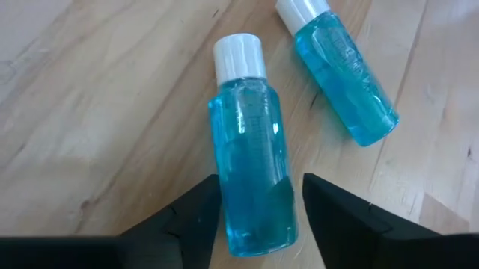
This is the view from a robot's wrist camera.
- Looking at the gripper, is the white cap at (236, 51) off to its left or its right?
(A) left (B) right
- A
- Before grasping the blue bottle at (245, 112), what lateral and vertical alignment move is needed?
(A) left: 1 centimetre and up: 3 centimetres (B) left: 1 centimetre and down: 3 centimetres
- A
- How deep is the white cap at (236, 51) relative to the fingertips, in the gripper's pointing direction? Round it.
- 1 centimetre
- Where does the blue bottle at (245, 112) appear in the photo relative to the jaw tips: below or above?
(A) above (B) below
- A
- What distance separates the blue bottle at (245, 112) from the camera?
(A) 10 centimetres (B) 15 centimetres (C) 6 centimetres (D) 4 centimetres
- A
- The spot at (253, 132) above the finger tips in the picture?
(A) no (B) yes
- B
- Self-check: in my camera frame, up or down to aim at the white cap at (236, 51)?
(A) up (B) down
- A
